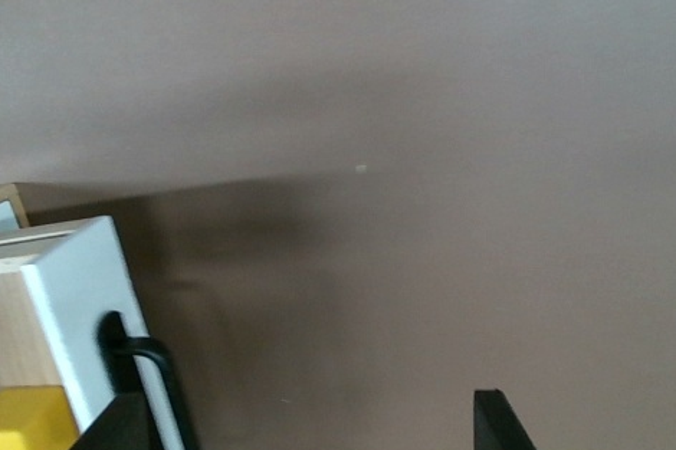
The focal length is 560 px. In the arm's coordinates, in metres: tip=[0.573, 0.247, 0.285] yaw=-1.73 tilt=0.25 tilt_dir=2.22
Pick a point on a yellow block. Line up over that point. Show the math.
Yellow block: pixel (25, 426)
Going straight down, the gripper lands at: (394, 166)
Offset right in the picture: about -0.221 m
Offset up in the picture: about -0.137 m
Picture right, in the arm's axes = (cos(yaw), sin(yaw)) = (cos(-1.73), sin(-1.73)) = (-0.159, -0.987)
Picture up, in the arm's axes = (-sin(yaw), cos(yaw)) = (0.987, -0.159)
Move = offset right * picture right + offset up * picture up = -0.221 * (-0.159, -0.987) + (-0.137) * (0.987, -0.159) = (-0.100, 0.240) m
New position = tip + move = (0.573, 0.247) + (-0.100, 0.240) = (0.473, 0.487) m
Distance to move = sqrt((-0.100)^2 + 0.240^2) = 0.260 m
Lined up before the move (within 0.02 m)? 0.260 >= 0.02, so no
